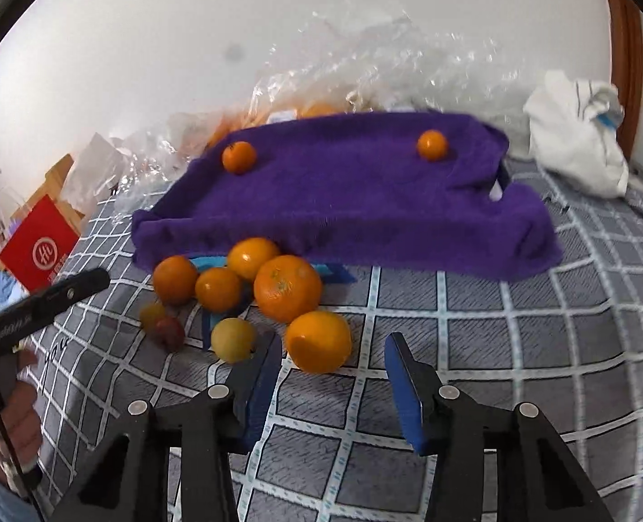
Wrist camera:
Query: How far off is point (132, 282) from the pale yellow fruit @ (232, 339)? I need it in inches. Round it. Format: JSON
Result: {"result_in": 6}
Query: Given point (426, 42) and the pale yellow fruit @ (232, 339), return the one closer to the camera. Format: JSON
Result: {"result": "pale yellow fruit @ (232, 339)"}
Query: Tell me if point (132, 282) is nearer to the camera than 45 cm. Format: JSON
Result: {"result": true}
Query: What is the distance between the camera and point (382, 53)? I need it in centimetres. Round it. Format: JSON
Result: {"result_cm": 33}
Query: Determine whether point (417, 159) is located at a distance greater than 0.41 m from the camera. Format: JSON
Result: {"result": false}
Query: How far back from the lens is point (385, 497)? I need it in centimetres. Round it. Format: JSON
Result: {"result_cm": 9}
